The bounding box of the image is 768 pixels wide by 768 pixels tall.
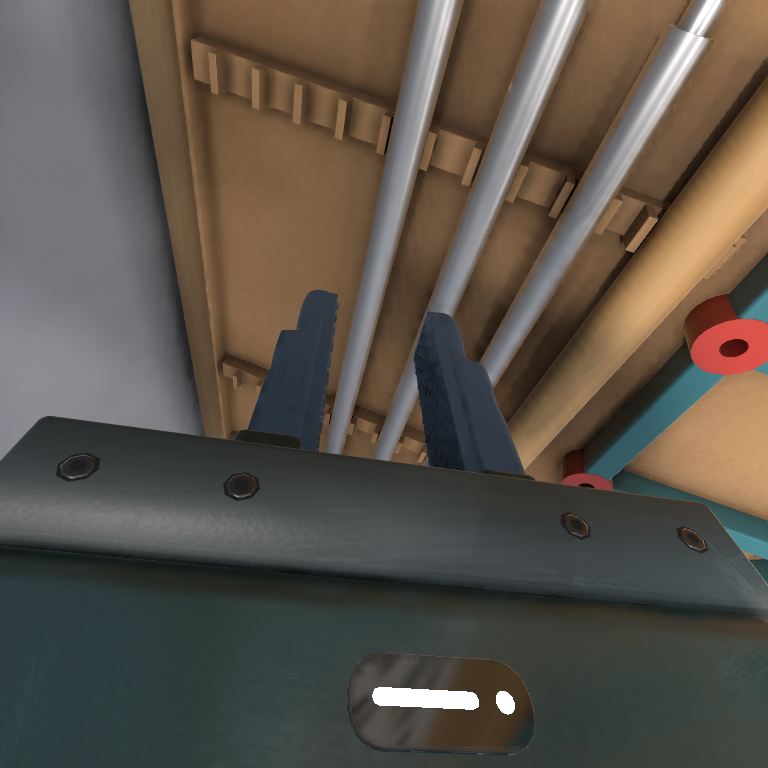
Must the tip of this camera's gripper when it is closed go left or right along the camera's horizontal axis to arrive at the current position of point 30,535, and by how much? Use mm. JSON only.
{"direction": "left", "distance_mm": 37}

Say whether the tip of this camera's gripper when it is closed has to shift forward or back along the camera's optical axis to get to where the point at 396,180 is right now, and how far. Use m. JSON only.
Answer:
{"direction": "forward", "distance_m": 0.043}

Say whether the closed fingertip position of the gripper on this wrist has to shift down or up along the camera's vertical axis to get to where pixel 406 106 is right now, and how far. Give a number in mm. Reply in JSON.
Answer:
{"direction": "up", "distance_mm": 93}

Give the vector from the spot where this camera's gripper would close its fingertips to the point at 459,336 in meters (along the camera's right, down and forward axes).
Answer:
(0.027, 0.005, -0.014)

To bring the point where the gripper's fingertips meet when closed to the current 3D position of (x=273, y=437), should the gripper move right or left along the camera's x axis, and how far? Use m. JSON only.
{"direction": "left", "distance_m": 0.018}

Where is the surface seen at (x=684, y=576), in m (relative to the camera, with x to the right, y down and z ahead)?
(0.044, 0.028, 0.063)

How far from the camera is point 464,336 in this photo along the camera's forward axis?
0.277m

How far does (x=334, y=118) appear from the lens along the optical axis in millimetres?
200

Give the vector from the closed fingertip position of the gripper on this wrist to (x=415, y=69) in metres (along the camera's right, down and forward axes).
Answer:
(0.014, -0.101, 0.013)

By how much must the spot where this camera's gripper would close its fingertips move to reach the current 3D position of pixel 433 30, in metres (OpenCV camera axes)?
(0.020, -0.108, 0.003)

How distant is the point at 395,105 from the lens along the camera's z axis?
197 millimetres

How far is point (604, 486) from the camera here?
0.988 feet

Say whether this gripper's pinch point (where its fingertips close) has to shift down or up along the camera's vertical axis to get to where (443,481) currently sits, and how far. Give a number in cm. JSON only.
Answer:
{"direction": "down", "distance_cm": 3.6}

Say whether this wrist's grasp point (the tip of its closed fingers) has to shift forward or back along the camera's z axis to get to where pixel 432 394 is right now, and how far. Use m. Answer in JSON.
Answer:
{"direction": "back", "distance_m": 0.030}

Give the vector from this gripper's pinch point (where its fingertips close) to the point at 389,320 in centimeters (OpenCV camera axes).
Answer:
(0.6, -2.2, 13.6)

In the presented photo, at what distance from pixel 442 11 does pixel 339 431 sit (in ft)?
0.871

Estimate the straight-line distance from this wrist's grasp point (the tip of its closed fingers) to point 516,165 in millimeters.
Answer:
96

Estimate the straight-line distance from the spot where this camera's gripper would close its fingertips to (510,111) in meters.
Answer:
0.100
